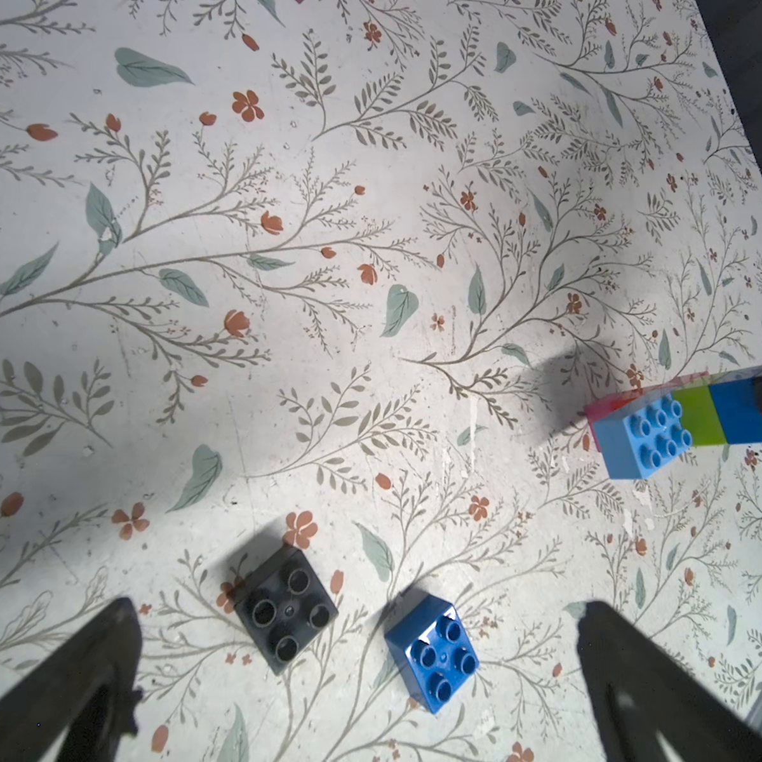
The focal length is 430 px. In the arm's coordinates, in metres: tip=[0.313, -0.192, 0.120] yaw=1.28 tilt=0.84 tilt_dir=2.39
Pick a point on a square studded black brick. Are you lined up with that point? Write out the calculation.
Square studded black brick: pixel (284, 607)
Going straight down, the gripper lands at: (277, 570)
Offset right in the picture ≈ 0.004 m
Offset up in the picture ≈ -0.012 m
Picture right, in the arm's axes = (cos(yaw), sin(yaw)) = (cos(1.28), sin(1.28)) = (0.287, 0.958)
Picture up, in the arm's axes = (-sin(yaw), cos(yaw)) = (-0.958, 0.287)
Move = offset right × picture right + offset up × picture up = 0.004 × (0.287, 0.958) + (-0.012) × (-0.958, 0.287) = (0.013, 0.000) m
New position = tip + move = (0.313, -0.192) + (0.013, 0.000) = (0.326, -0.192) m
Distance to move = √(0.013² + 0.000²) = 0.013 m
Lined up (within 0.02 m)? 0.013 < 0.02, so yes
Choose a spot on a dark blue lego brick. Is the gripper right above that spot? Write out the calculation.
Dark blue lego brick: pixel (428, 639)
Going straight down, the gripper lands at: (277, 570)
Offset right in the picture ≈ 0.071 m
Offset up in the picture ≈ -0.032 m
Picture right, in the arm's axes = (cos(yaw), sin(yaw)) = (cos(1.28), sin(1.28)) = (0.287, 0.958)
Picture up, in the arm's axes = (-sin(yaw), cos(yaw)) = (-0.958, 0.287)
Move = offset right × picture right + offset up × picture up = 0.071 × (0.287, 0.958) + (-0.032) × (-0.958, 0.287) = (0.051, 0.059) m
New position = tip + move = (0.313, -0.192) + (0.051, 0.059) = (0.364, -0.133) m
Distance to move = √(0.051² + 0.059²) = 0.078 m
Lined up (within 0.02 m)? 0.078 ≥ 0.02, so no
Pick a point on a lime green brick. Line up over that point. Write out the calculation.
Lime green brick: pixel (699, 419)
Going straight down, the gripper lands at: (277, 570)
Offset right in the picture ≈ 0.221 m
Offset up in the picture ≈ 0.066 m
Picture right, in the arm's axes = (cos(yaw), sin(yaw)) = (cos(1.28), sin(1.28)) = (0.287, 0.958)
Picture up, in the arm's axes = (-sin(yaw), cos(yaw)) = (-0.958, 0.287)
Move = offset right × picture right + offset up × picture up = 0.221 × (0.287, 0.958) + 0.066 × (-0.958, 0.287) = (0.000, 0.231) m
New position = tip + move = (0.313, -0.192) + (0.000, 0.231) = (0.313, 0.039) m
Distance to move = √(0.000² + 0.231²) = 0.231 m
Lined up before the move (within 0.02 m)? 0.231 ≥ 0.02, so no
